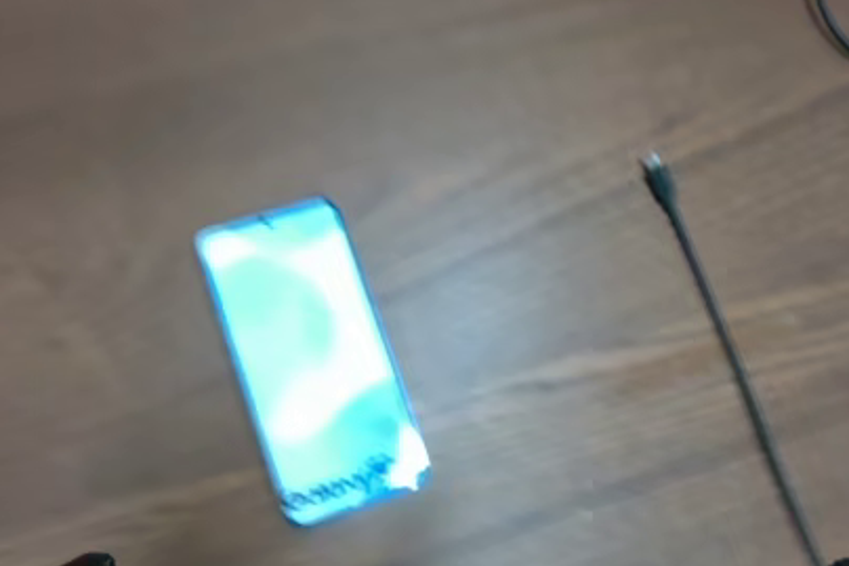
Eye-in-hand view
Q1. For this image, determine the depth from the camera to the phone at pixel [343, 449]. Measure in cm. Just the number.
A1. 34.8

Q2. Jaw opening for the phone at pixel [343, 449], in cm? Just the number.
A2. 7.5

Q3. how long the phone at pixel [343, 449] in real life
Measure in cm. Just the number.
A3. 16.0

